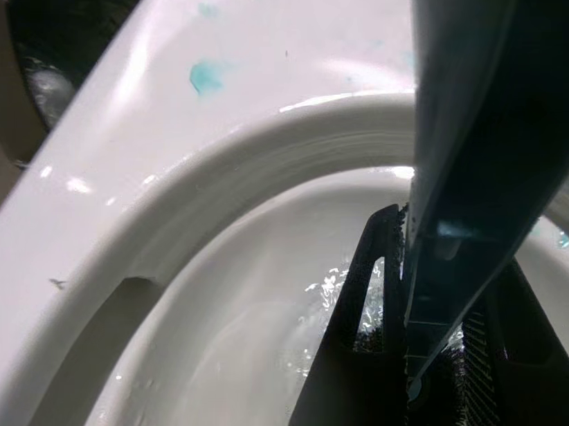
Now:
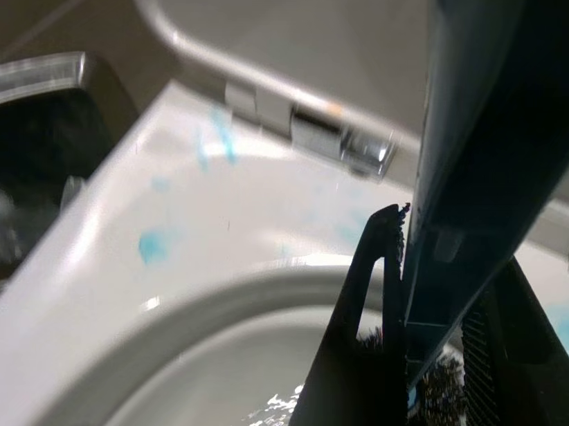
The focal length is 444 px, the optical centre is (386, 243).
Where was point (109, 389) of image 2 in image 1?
[171, 237]
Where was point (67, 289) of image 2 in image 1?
[119, 121]
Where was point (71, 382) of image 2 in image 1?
[130, 216]
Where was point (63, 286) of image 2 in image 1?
[114, 119]
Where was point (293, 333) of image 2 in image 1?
[359, 196]
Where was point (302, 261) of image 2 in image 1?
[372, 90]
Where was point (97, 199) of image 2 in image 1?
[144, 28]
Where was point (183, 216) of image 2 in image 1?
[236, 44]
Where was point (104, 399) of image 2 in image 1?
[167, 249]
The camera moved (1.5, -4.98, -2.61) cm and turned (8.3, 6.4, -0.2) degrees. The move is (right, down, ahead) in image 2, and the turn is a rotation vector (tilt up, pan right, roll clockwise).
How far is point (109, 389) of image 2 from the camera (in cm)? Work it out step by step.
In image 1: (171, 237)
Lens distortion: small
Without the rotation = (171, 237) rotated by (-8.3, -6.4, 0.2) degrees = (104, 303)
Parallax in y = 303 - 389 = -86 px
Pixels from centre = 303 - 243 = 60 px
Depth = (focal length · move down - pixels from centre · move ahead) / parallax = (444 · (-4.98) - 60 · (-2.61)) / (-86) = (-2211.12 - (-156.6)) / (-86) = -2054.52 / (-86) = 23.9 cm
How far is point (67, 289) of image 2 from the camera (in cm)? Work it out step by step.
In image 1: (119, 121)
Lens distortion: small
Without the rotation = (119, 121) rotated by (-8.3, -6.4, 0.2) degrees = (56, 180)
Parallax in y = 180 - 289 = -109 px
Pixels from centre = 180 - 243 = -63 px
Depth = (focal length · move down - pixels from centre · move ahead) / parallax = (444 · (-4.98) - (-63) · (-2.61)) / (-109) = (-2211.12 - 164.43) / (-109) = -2375.55 / (-109) = 21.8 cm
